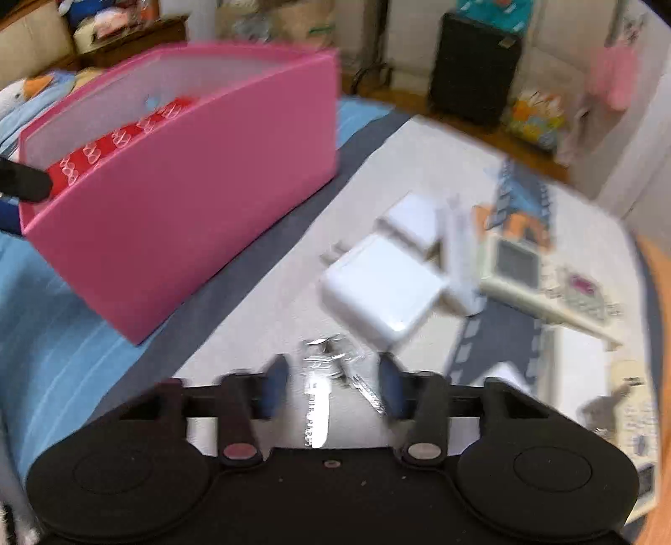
closer one (the point at (353, 331), the point at (370, 153)):
point at (353, 331)
the point at (342, 211) observed depth (millimetres):
224
closest between the point at (465, 352) and the point at (379, 76):
point at (465, 352)
farther target (the point at (442, 84), the point at (205, 227)):
point at (442, 84)
direct distance the point at (205, 227)–the point at (379, 76) (millimetres):
1628
